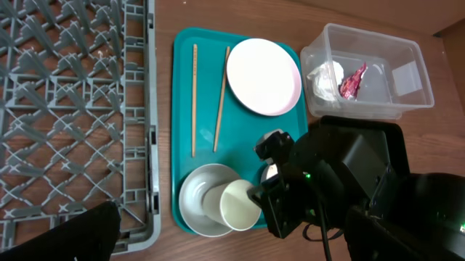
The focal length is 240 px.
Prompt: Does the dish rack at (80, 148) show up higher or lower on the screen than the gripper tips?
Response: Higher.

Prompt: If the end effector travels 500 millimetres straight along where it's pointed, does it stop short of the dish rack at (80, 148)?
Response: No.

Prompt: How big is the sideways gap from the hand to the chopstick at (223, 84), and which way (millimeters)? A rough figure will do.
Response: 21 millimetres left.

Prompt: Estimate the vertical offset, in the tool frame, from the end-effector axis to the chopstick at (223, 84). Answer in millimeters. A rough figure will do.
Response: 60 millimetres down.

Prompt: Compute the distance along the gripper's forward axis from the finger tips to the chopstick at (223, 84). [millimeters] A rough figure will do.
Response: 426 millimetres.

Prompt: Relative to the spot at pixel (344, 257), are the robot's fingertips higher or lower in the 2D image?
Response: Higher.

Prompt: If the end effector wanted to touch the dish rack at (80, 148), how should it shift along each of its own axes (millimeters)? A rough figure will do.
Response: 249 millimetres left, 122 millimetres down, 259 millimetres forward.

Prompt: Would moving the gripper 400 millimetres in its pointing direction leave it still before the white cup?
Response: No.

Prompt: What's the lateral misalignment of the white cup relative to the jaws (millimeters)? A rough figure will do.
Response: 7 millimetres left.

